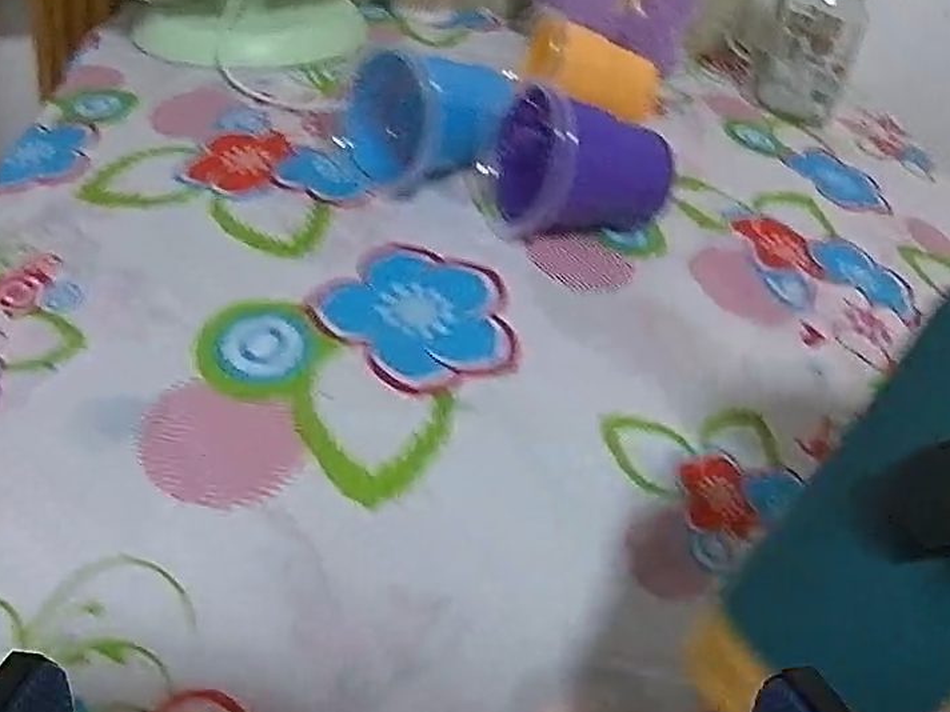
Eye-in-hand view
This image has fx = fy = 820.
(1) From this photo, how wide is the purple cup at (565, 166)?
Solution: about 0.089 m
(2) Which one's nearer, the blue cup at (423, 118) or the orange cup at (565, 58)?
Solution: the blue cup
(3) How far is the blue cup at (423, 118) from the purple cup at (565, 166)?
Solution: about 0.078 m
